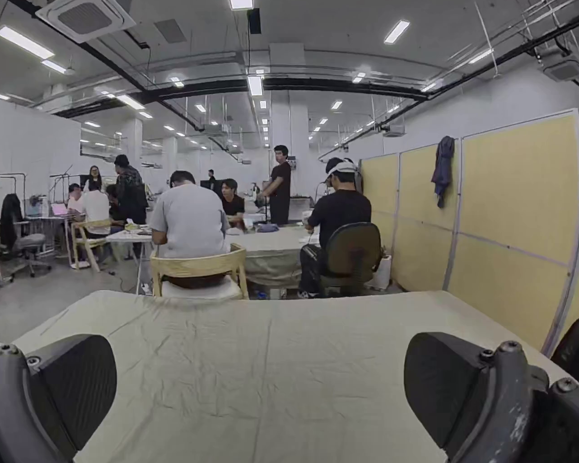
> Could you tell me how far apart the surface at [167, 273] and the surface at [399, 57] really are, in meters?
8.90 m.
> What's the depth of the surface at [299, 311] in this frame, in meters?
1.16 m.
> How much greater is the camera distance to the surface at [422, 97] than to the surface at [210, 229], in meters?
4.68 m.
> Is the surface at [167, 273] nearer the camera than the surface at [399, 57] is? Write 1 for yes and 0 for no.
1
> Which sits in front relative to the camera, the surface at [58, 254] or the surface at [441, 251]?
The surface at [441, 251].
